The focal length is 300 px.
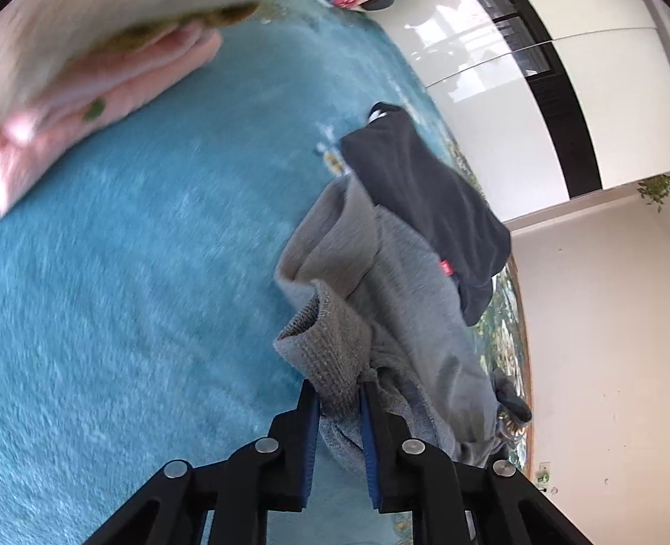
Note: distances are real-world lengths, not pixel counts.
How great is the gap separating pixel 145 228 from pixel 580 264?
3300 millimetres

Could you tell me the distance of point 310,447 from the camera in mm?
76

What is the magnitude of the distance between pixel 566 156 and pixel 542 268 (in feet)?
5.172

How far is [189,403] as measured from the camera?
0.390ft

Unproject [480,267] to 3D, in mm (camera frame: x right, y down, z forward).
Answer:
(246, -13, 466)

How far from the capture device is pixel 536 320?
2.251 metres

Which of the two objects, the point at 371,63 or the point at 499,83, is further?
the point at 499,83

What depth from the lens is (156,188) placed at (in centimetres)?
14.0

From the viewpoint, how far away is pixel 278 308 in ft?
0.601

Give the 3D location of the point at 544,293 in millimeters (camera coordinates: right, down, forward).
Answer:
(2006, 142, 2362)

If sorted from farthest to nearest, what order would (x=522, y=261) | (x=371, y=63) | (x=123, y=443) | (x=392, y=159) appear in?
(x=522, y=261)
(x=371, y=63)
(x=392, y=159)
(x=123, y=443)

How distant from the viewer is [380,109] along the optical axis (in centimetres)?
38.7

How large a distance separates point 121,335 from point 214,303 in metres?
0.054

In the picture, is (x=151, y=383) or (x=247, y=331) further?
(x=247, y=331)

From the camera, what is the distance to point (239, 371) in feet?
0.483

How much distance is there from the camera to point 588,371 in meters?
1.610

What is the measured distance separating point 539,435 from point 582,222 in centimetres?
238.9

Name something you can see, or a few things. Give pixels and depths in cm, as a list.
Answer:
- blue cover (112, 308): 10.5 cm
- dark navy garment (428, 201): 39.8 cm
